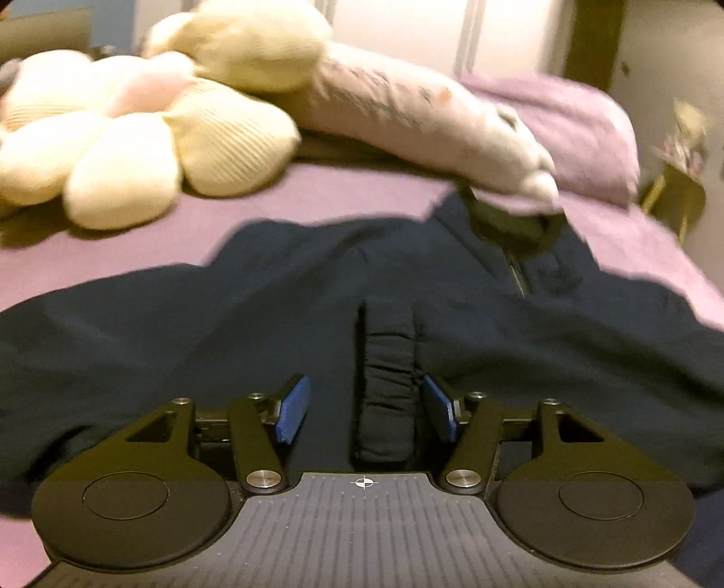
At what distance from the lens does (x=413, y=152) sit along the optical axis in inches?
18.28

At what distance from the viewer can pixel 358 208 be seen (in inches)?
14.73

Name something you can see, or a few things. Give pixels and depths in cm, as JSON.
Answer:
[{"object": "lilac bedsheet", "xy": [362, 190], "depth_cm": 41.2}, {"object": "cream flower-shaped cushion", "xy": [135, 135], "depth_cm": 29.5}, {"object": "purple pillow", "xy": [565, 121], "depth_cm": 53.3}, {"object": "navy garment", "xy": [226, 316], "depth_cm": 17.7}, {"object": "long pale plush toy", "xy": [407, 108], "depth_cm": 41.3}]

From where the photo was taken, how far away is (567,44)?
2.31 m

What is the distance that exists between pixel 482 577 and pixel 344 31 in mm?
2026

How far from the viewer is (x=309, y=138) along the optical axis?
1.519 ft

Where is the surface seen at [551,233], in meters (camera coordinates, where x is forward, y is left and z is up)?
(0.330, -0.209, 0.071)

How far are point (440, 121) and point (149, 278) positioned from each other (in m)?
0.41

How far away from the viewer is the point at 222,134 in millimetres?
340

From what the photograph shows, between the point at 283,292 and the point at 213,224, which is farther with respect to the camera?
the point at 213,224

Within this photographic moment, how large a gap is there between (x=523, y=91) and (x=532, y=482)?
751mm

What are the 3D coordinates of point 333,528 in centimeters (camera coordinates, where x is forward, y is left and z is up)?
(4.8, 0.5, -3.9)

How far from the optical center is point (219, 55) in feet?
1.12

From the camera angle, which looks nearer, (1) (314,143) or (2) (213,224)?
(2) (213,224)

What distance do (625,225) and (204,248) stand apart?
2.312 feet

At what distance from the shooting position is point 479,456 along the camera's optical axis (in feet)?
0.22

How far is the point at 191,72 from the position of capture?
36.2cm

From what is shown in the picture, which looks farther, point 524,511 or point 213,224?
point 213,224
